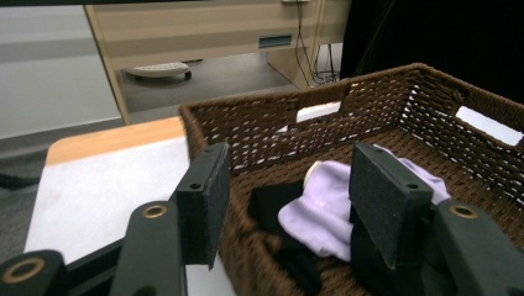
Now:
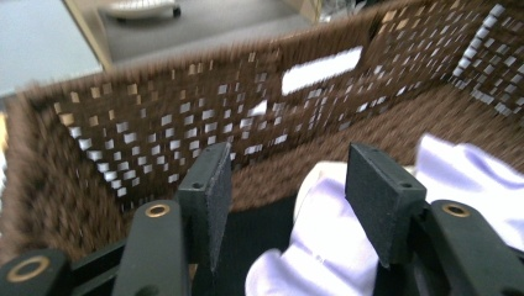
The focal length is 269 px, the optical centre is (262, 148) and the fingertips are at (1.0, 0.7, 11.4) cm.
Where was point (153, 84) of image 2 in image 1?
[236, 108]
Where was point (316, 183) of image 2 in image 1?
[316, 167]
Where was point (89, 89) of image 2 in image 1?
[209, 106]
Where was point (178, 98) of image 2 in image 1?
[244, 118]
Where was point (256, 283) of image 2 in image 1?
[284, 216]
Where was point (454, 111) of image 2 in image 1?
[400, 144]
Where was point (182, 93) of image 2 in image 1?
[247, 115]
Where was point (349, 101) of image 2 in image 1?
[334, 131]
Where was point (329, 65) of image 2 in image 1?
[322, 109]
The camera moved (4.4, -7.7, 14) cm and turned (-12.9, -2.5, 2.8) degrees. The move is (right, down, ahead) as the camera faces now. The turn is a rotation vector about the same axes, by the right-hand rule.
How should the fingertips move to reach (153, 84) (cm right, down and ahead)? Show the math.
Match in image 1: (236, 108)
Lens distortion: small
With the camera's turn undone = (236, 108) rotated by (12.9, 2.5, -2.8) degrees = (243, 44)
Shift in x = 243 - 153 = 90 px
Pixels from centre = 243 - 262 = -19 px
Depth = (focal length · move right - pixels from centre · move ahead) / shift = (269 · 4.4 - (-19) · 14) / 90 = (1183.6 - (-266)) / 90 = 1449.6 / 90 = 16.1 cm
Right of the camera = (x - centre x) · depth / focal length = (153 - 262) · 16.1 / 269 = -6.5 cm
Down from the camera = (y - centre y) · depth / focal length = (84 - 148) · 16.1 / 269 = -3.8 cm
Offset = (right, down, depth) - fingertips = (-6.5, -3.8, 16.1) - (1.0, 0.7, 11.4) = (-7.5, -4.5, 4.7) cm
Would the fingertips close on that exact spot? no
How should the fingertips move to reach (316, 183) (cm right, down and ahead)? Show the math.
Match in image 1: (316, 167)
Lens distortion: small
With the camera's turn undone = (316, 167) rotated by (12.9, 2.5, -2.8) degrees = (328, 103)
Shift in y = 103 - 183 = -80 px
Pixels from centre = 103 - 148 = -45 px
Depth = (focal length · move down - pixels from centre · move ahead) / shift = (269 · (-7.7) - (-45) · 14) / (-80) = (-2071.3 - (-630)) / (-80) = -1441.3 / (-80) = 18.0 cm
Right of the camera = (x - centre x) · depth / focal length = (316 - 262) · 18.0 / 269 = 3.6 cm
Down from the camera = (y - centre y) · depth / focal length = (183 - 148) · 18.0 / 269 = 2.3 cm
Offset = (right, down, depth) - fingertips = (3.6, 2.3, 18.0) - (1.0, 0.7, 11.4) = (2.6, 1.6, 6.6) cm
Would the fingertips close on that exact spot? no
